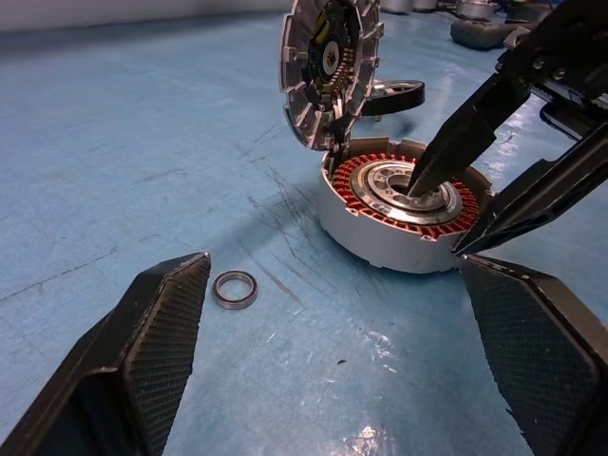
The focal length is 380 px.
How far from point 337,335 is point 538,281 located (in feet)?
0.30

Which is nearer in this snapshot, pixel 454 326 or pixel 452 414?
pixel 452 414

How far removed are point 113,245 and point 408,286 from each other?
0.470 feet

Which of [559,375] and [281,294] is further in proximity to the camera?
[281,294]

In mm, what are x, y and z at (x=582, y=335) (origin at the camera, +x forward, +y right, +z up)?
(62, 47, -18)

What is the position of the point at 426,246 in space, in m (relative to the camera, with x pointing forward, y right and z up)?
(0.162, 0.053, -0.007)

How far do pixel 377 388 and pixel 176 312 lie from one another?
0.09m

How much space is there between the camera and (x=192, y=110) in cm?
31.7

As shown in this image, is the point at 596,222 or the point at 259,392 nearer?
the point at 259,392

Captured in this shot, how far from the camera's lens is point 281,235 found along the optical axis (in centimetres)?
20.0

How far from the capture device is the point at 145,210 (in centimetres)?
20.6

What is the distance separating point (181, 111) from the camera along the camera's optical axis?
31.3 cm

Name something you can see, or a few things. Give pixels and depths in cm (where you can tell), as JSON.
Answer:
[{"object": "lid", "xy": [328, 70], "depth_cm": 19.6}, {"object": "tiny metal ring", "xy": [235, 289]}]

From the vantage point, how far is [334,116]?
205 mm

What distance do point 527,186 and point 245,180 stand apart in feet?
0.51

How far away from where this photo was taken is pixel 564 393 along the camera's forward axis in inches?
2.55

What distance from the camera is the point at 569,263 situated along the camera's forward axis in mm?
202

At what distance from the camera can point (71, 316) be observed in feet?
0.49
